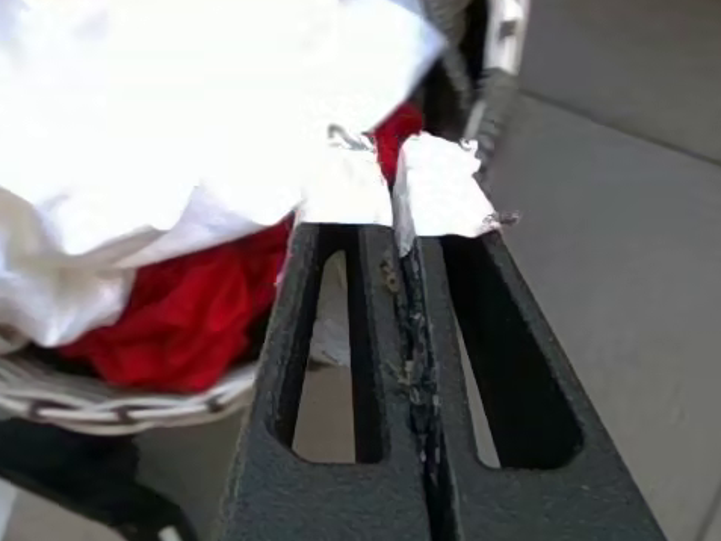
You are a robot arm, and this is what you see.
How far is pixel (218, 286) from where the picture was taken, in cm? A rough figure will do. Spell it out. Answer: Forty-one centimetres.
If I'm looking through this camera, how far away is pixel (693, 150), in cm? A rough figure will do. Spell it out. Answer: Seventy-two centimetres.
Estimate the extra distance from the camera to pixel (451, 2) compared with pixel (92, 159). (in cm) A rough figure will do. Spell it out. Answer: Ten centimetres.
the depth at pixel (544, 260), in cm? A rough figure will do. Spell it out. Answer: Seventy-four centimetres.
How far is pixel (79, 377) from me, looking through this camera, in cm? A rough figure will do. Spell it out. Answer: Forty-six centimetres.
